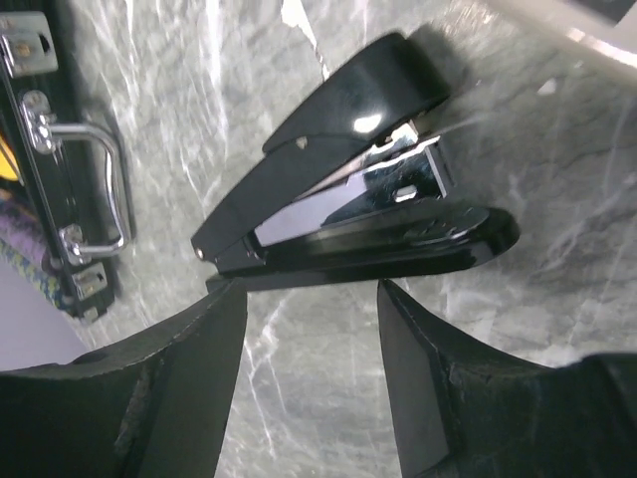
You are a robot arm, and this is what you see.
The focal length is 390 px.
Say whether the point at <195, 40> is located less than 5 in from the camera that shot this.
no
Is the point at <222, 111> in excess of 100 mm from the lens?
yes
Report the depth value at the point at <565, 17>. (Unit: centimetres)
around 7.1 cm
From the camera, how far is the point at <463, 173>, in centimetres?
around 13.7 cm
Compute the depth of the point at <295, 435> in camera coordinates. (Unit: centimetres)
around 30.8 cm
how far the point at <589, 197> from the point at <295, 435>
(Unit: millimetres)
around 274 mm
